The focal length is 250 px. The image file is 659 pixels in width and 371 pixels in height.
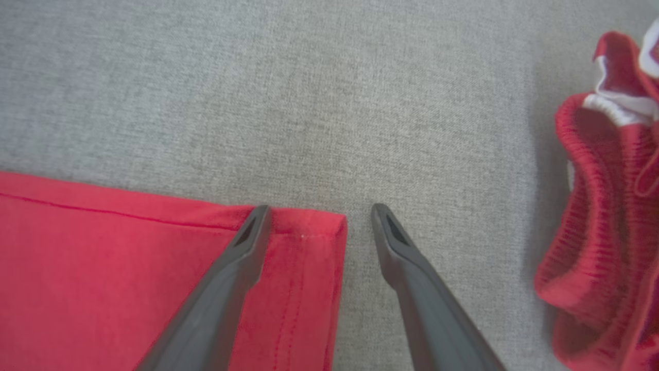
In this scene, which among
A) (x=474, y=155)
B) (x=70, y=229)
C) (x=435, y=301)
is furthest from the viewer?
(x=474, y=155)

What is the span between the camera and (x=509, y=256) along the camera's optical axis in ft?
0.388

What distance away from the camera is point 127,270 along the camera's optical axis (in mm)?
96

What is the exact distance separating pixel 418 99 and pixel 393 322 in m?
0.103

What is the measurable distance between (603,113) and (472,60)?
63 mm

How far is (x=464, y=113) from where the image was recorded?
125 mm

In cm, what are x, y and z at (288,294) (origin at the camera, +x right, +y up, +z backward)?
(-1.7, -3.7, -10.5)

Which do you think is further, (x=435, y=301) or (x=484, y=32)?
(x=484, y=32)

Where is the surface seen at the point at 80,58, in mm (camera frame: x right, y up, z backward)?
(-104, 61, -100)

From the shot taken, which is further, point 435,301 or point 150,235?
point 150,235

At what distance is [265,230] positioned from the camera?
99 mm

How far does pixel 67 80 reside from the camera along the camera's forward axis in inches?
3.84

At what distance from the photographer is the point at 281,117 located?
10.9 centimetres

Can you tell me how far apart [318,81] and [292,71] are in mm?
13

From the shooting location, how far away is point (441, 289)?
6.8 cm

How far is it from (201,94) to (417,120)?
0.316 feet

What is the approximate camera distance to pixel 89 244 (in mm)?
94

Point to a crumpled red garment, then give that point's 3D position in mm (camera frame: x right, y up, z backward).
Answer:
[591,231], at (102, -10, -94)
